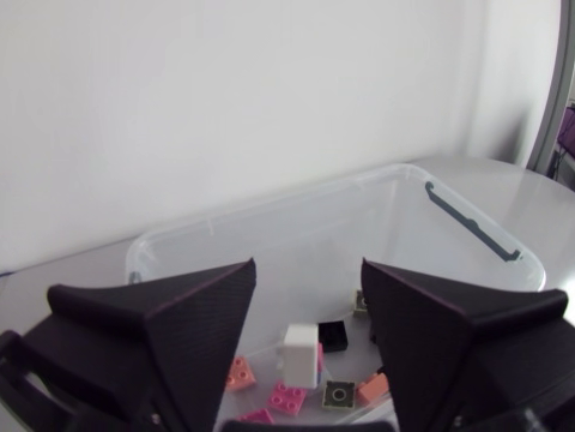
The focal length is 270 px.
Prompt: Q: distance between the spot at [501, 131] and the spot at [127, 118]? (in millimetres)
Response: 1202

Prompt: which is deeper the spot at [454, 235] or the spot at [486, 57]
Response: spot at [486, 57]

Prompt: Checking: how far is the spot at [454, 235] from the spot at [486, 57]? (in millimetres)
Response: 725

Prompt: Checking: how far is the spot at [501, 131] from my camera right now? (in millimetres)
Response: 798

